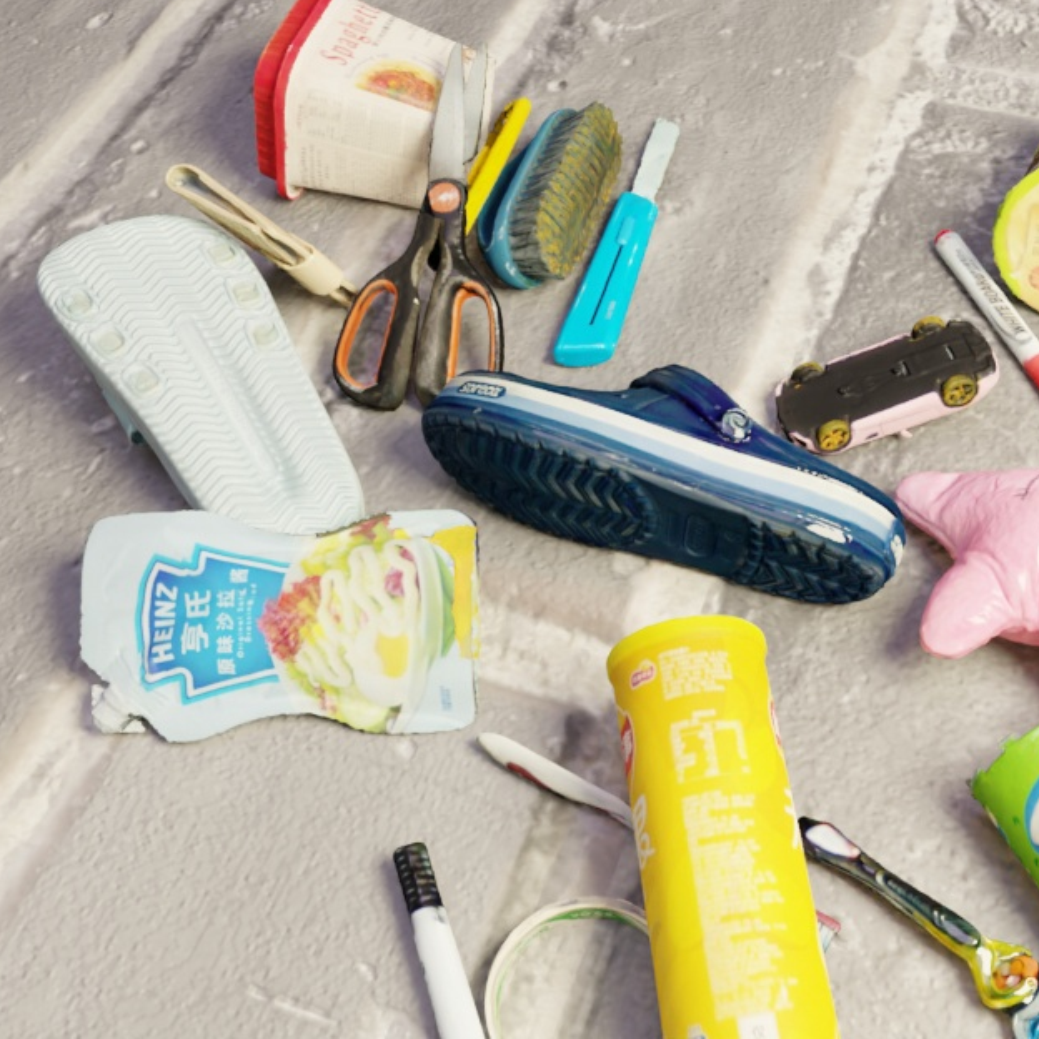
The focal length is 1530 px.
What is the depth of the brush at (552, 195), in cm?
92.8
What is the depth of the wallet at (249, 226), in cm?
86.6
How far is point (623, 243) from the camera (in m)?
0.922
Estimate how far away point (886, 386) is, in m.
0.812
